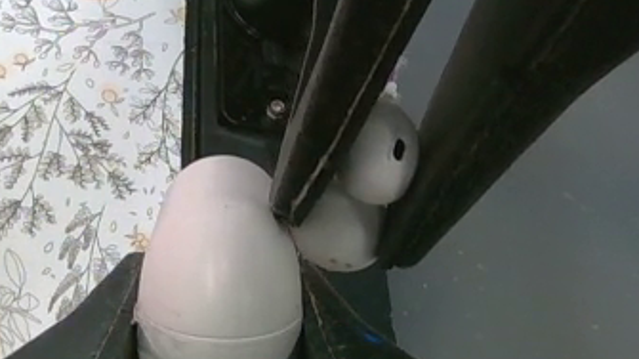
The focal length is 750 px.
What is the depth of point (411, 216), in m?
0.105
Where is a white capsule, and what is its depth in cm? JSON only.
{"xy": [380, 163], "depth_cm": 10.2}
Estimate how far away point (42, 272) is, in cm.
37.2
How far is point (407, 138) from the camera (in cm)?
10.4
